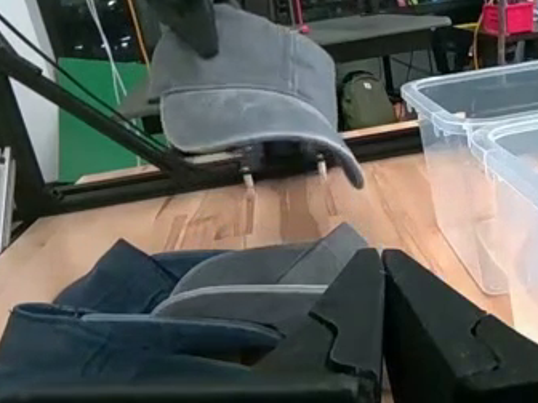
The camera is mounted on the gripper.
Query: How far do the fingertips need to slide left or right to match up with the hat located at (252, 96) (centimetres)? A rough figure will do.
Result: It's 8 cm left.
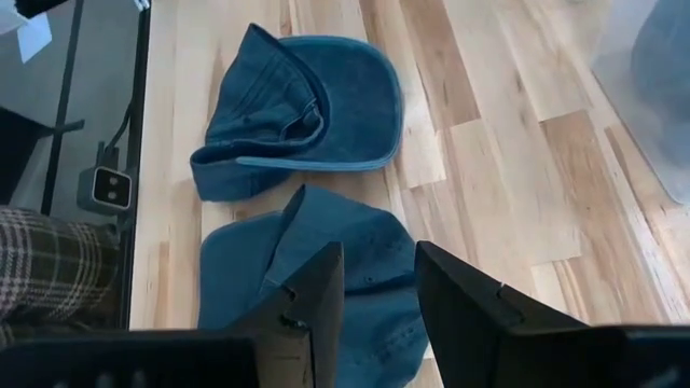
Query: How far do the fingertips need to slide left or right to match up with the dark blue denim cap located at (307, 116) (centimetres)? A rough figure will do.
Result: It's 6 cm left.
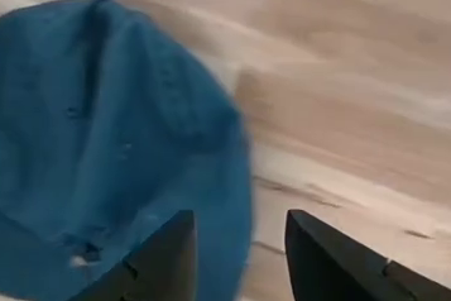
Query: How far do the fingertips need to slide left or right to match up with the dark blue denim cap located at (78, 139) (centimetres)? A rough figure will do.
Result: It's 7 cm left.
